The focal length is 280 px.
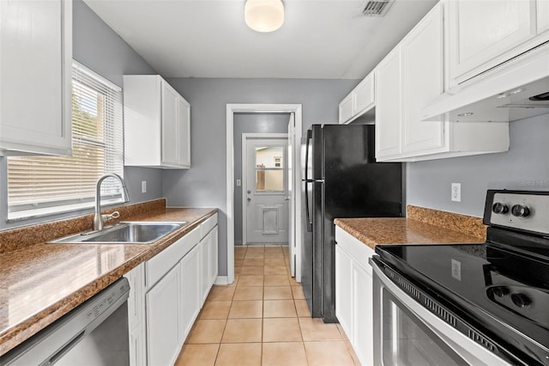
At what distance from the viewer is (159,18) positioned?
2066mm

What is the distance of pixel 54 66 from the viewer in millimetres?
1111

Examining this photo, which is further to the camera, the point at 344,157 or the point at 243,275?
the point at 243,275

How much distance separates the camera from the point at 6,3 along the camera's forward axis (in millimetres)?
923

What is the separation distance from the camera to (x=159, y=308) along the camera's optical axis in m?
1.50

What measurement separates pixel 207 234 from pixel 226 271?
76cm

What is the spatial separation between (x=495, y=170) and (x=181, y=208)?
2854mm

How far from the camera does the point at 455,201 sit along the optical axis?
69.3 inches

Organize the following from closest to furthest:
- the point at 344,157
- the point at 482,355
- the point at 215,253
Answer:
the point at 482,355
the point at 344,157
the point at 215,253

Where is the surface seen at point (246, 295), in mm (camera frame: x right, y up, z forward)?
(-291, -1179, 2914)

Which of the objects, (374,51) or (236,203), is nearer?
(374,51)

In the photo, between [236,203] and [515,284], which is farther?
[236,203]

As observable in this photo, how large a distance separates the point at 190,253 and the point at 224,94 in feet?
6.38

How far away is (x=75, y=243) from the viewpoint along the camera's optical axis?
144 centimetres

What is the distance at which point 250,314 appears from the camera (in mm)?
2523

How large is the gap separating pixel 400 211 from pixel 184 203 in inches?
90.6

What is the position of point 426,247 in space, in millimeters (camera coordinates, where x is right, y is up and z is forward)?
(737, -310, 1351)

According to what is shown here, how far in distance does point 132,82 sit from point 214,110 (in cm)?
102

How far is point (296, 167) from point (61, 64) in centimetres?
255

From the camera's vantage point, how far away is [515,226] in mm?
1229

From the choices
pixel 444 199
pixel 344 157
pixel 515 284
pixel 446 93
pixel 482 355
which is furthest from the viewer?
pixel 344 157

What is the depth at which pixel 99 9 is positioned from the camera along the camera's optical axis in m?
1.95

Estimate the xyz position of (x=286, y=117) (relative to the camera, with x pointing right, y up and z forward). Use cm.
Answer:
(20, 114, 483)
